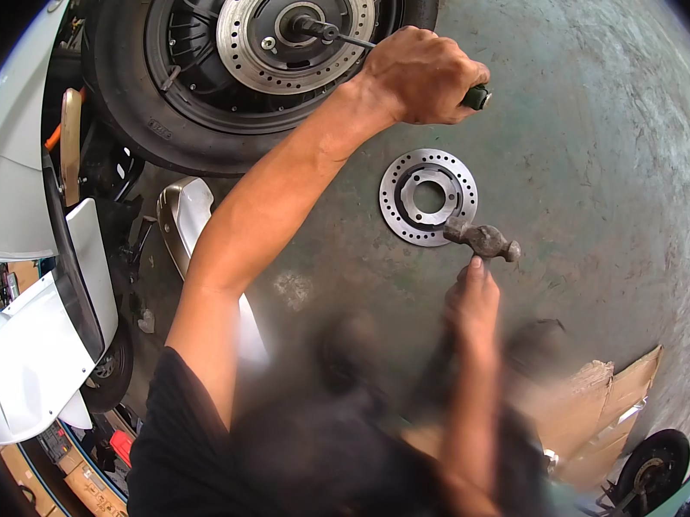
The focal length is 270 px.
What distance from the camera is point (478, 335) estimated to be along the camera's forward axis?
0.957 ft

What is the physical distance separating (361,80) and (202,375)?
26.8 cm

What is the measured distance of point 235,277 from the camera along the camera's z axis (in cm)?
23.1

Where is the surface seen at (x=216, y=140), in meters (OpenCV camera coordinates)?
(-0.166, -0.153, 0.287)

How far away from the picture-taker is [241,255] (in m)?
0.223

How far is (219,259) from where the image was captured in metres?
0.214

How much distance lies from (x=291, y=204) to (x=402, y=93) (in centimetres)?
13.2

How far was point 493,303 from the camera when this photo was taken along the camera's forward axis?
0.305 m

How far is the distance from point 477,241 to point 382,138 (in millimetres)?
255

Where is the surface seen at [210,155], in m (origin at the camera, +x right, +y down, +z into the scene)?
(-0.173, -0.133, 0.290)

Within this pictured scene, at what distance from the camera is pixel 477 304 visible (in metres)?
0.299

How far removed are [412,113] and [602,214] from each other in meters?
0.492

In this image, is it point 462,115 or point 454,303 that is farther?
point 454,303

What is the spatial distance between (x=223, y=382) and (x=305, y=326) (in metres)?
0.392

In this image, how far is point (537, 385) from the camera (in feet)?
1.453

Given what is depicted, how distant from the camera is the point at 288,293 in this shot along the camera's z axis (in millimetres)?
564

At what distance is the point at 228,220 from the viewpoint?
0.691 ft

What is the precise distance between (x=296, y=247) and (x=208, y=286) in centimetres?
32.8

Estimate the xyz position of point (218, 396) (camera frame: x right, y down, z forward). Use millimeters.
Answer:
(-96, 102, 162)
